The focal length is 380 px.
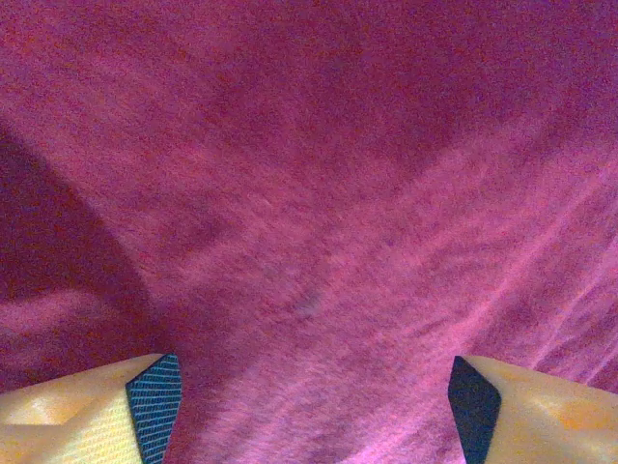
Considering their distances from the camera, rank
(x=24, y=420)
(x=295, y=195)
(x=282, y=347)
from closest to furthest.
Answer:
1. (x=24, y=420)
2. (x=295, y=195)
3. (x=282, y=347)

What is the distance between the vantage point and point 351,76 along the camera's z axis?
0.272ft

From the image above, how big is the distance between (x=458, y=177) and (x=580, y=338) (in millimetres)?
149

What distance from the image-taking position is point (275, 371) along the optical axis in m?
0.116

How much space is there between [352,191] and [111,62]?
5.9 cm

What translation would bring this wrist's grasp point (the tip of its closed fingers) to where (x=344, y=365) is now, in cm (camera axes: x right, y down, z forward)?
(1.1, 1.6, 3.3)

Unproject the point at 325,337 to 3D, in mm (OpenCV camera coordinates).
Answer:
(5, 33, 119)

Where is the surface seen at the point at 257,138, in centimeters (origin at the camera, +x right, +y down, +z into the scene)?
(-1.1, -2.0, 8.1)

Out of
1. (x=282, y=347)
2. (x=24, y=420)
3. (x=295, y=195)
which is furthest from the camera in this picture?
(x=282, y=347)

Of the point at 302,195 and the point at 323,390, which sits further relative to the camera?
the point at 323,390

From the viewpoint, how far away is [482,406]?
7.7 centimetres

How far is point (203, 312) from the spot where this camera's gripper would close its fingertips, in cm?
2.9

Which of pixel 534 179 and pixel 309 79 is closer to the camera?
pixel 309 79

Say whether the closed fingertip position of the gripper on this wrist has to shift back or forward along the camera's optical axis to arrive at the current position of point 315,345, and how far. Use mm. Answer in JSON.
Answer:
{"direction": "forward", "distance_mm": 23}

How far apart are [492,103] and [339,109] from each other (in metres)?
0.046

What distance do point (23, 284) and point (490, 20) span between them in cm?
12.0

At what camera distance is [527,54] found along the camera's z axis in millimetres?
99

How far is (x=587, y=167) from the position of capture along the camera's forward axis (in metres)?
0.135

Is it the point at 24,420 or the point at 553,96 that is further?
the point at 553,96

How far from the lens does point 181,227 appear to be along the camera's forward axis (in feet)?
0.273

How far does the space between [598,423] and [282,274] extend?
7.1cm

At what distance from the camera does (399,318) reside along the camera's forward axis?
130mm

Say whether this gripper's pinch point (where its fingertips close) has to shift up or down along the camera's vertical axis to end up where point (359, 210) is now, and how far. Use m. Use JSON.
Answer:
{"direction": "up", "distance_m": 0.036}

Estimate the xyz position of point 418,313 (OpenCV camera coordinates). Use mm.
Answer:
(38, 29, 133)

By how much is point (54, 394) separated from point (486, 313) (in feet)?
0.467

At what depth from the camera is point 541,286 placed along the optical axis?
6.26 inches

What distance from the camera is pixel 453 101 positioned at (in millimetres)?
96
